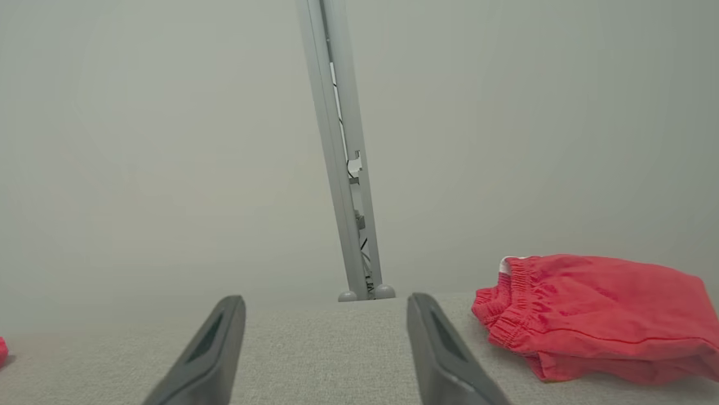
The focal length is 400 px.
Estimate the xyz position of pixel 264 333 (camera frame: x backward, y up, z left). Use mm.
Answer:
(-413, -141, 103)

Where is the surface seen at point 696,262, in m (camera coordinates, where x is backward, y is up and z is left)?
(-0.723, -0.104, -0.581)

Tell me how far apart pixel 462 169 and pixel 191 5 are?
51.7 cm

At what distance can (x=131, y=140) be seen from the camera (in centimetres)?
73.0

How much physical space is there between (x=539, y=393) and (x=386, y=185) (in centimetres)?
49.3

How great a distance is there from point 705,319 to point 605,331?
58 millimetres

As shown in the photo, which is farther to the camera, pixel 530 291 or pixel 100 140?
pixel 100 140

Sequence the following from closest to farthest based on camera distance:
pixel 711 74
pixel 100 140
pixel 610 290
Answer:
pixel 610 290 → pixel 711 74 → pixel 100 140

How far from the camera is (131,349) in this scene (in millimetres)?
413

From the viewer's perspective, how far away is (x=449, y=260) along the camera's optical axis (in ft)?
2.496

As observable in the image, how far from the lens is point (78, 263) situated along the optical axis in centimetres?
79.5

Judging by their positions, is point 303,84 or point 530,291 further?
point 303,84

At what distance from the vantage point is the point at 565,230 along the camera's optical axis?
730 millimetres

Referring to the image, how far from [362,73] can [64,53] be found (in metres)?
0.525

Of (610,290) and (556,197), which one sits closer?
(610,290)

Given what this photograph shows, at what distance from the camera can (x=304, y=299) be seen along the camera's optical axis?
0.784 m

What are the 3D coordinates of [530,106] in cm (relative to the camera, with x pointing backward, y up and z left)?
(-68.8, 14.6, -26.5)

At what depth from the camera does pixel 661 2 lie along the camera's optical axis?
2.111 feet

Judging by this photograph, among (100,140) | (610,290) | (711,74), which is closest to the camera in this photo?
(610,290)

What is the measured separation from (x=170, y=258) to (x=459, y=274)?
574 mm

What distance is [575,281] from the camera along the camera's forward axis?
36.3 cm

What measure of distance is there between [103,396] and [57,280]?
649 millimetres

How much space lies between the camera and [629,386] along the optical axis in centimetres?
27.6
